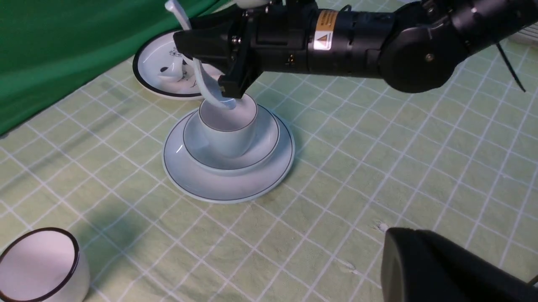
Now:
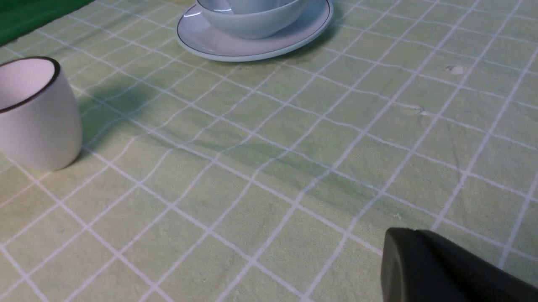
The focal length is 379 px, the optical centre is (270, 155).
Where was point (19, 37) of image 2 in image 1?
[10, 132]
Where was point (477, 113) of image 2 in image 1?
hidden
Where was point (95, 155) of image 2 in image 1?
[100, 295]
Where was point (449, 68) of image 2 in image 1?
[378, 224]
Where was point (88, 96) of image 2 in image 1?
[86, 222]
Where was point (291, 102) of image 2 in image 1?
[258, 248]
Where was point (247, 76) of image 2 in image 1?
[223, 212]
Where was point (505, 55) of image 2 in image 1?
[419, 213]
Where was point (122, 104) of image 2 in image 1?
[117, 236]
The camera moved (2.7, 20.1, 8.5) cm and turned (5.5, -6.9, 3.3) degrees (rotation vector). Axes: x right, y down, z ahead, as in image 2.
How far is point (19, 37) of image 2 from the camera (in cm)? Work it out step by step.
Same point in image 1: (10, 132)
Lens distortion: small
With the camera's turn undone = (10, 132) rotated by (-5.5, 6.9, -3.3) degrees = (72, 181)
Shift in y = 181 - 37 = 144 px
Pixels from centre = 181 - 155 = 26 px
Depth = (focal length * move down - pixels from centre * move ahead) / shift = (379 * 20.1 - 26 * 8.5) / 144 = (7617.9 - 221) / 144 = 7396.9 / 144 = 51.4 cm
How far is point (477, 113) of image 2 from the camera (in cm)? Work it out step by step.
Same point in image 1: hidden, so can't triangulate
Depth: about 30.9 cm
